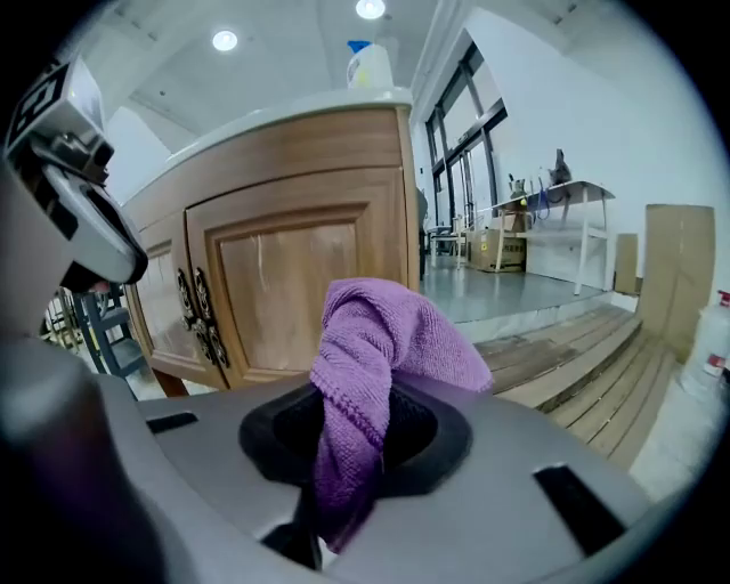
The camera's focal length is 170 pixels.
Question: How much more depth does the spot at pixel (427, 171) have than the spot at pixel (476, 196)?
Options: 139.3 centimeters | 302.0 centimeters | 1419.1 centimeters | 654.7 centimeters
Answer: 139.3 centimeters

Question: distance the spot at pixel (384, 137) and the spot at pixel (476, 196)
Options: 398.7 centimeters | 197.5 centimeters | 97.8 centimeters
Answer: 398.7 centimeters

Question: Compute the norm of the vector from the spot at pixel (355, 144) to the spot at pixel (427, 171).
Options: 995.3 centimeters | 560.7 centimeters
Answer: 560.7 centimeters

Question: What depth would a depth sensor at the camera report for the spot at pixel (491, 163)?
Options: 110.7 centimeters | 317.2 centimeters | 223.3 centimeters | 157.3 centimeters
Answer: 223.3 centimeters

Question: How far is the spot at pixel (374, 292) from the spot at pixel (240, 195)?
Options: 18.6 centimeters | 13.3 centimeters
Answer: 18.6 centimeters

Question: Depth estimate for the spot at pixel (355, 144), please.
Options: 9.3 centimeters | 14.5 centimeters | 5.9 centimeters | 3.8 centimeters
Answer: 14.5 centimeters

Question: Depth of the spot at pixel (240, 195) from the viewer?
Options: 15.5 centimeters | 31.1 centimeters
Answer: 15.5 centimeters

